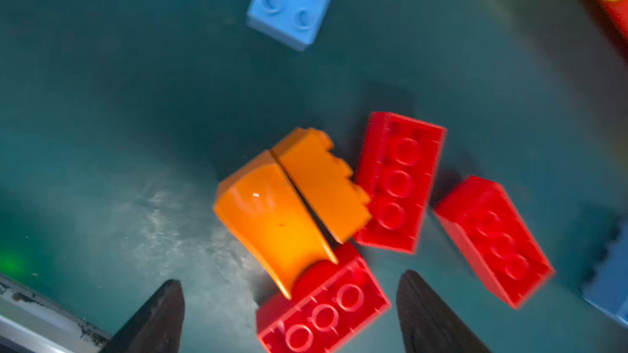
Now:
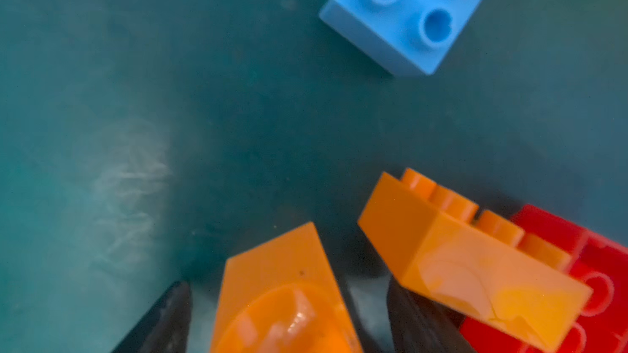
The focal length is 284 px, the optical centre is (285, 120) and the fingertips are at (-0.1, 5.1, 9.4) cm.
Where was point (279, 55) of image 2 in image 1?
[228, 51]
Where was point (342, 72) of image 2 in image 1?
[266, 54]
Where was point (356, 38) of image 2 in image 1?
[268, 32]
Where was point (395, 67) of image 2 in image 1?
[293, 45]
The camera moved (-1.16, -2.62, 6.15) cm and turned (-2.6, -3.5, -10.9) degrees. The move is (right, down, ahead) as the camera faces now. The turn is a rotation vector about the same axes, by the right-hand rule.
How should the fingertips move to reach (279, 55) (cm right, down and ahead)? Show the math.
In image 1: (228, 51)
Lens distortion: small, but non-square pixels can throw off triangulation
Depth ≈ 8.8 cm
Right of the camera = (x − centre x) × depth ÷ focal length = (279 − 285) × 8.8 ÷ 284 = -0.2 cm
Down from the camera = (y − centre y) × depth ÷ focal length = (55 − 120) × 8.8 ÷ 284 = -2.0 cm
Offset = (right, down, depth) − fingertips = (-0.2, -2.0, 8.8) − (-0.1, 5.1, 9.4) = (-0.1, -7.1, -0.6) cm
Between the fingers? no
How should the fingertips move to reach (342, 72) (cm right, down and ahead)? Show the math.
In image 1: (266, 54)
Lens distortion: small
Without the rotation = (266, 54) rotated by (2.6, 3.5, 10.9) degrees = (297, 40)
Disparity in x = 297 − 342 = -45 px
Pixels from centre = 297 − 285 = 12 px
Depth = (focal length × move right − pixels from centre × move ahead) ÷ disparity = (284 × (-1.16) − 12 × 6.15) ÷ (-45) = (-329.44 − 73.8) ÷ (-45) = -403.24 ÷ (-45) = 9.0 cm
Right of the camera = (x − centre x) × depth ÷ focal length = (342 − 285) × 9.0 ÷ 284 = 1.8 cm
Down from the camera = (y − centre y) × depth ÷ focal length = (72 − 120) × 9.0 ÷ 284 = -1.5 cm
Offset = (right, down, depth) − fingertips = (1.8, -1.5, 9.0) − (-0.1, 5.1, 9.4) = (1.9, -6.6, -0.4) cm
Between the fingers? no
